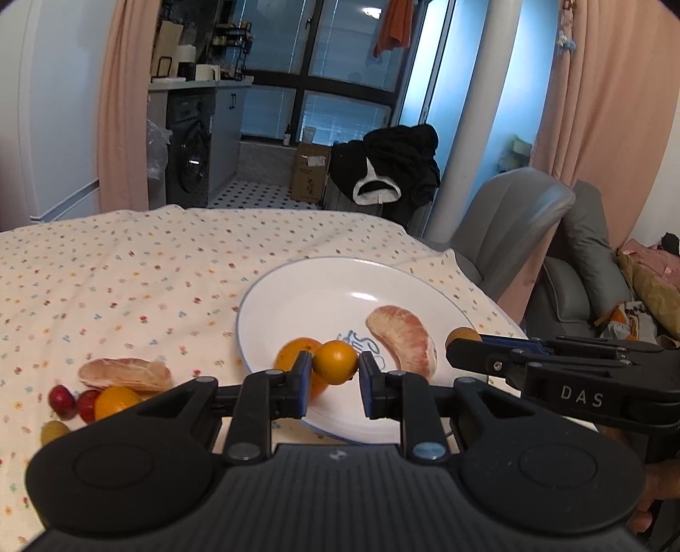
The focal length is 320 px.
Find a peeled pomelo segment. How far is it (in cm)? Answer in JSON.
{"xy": [404, 339], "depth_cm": 27.0}
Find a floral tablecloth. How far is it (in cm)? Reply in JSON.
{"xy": [127, 276], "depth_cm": 28.7}
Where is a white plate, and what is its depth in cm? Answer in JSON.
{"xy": [322, 280], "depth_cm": 30.9}
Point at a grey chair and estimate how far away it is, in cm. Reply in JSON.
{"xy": [514, 221], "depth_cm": 95.1}
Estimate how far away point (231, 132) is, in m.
2.175
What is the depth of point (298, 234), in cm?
43.8
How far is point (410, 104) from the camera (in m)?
1.968
